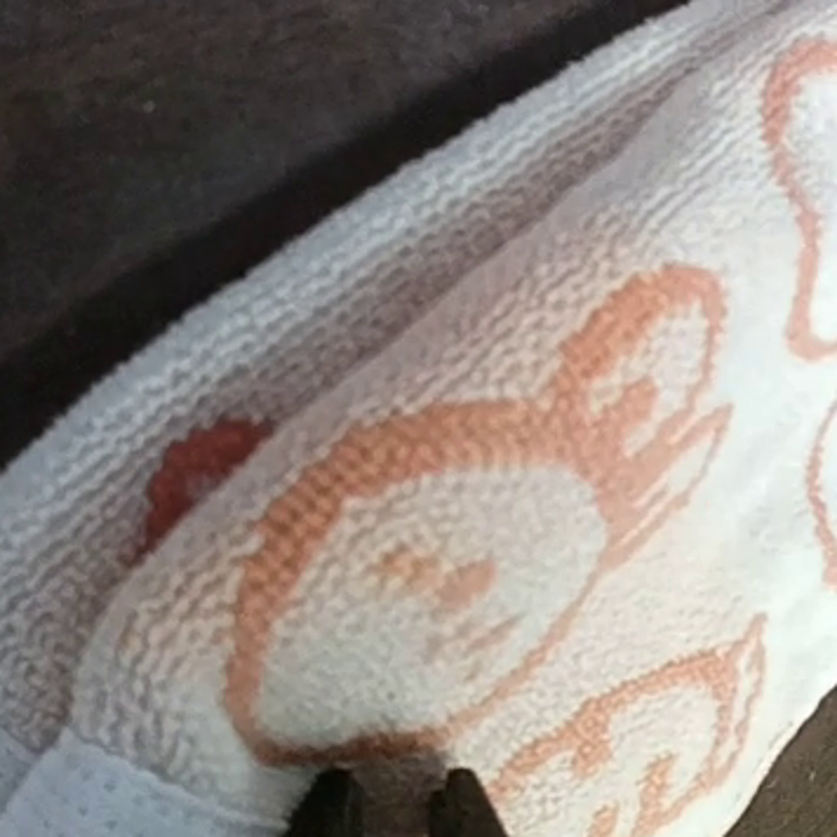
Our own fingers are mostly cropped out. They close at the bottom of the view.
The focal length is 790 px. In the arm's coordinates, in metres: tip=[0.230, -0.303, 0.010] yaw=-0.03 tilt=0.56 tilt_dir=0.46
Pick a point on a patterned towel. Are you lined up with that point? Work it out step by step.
Patterned towel: pixel (598, 426)
Spot straight below the gripper: (395, 803)
Offset right in the picture: about 0.019 m
Offset up in the picture: about 0.050 m
Picture right, in the arm's axes = (cos(yaw), sin(yaw)) = (cos(-0.03), sin(-0.03)) = (1.000, -0.030)
Picture up, in the arm's axes = (-sin(yaw), cos(yaw)) = (0.030, 1.000)
Move = offset right * picture right + offset up * picture up = 0.019 * (1.000, -0.030) + 0.050 * (0.030, 1.000) = (0.021, 0.049) m
New position = tip + move = (0.230, -0.303) + (0.021, 0.049) = (0.251, -0.254) m
Length of the move = sqrt(0.021^2 + 0.049^2) = 0.053 m
Lined up (within 0.02 m)? 0.053 >= 0.02, so no
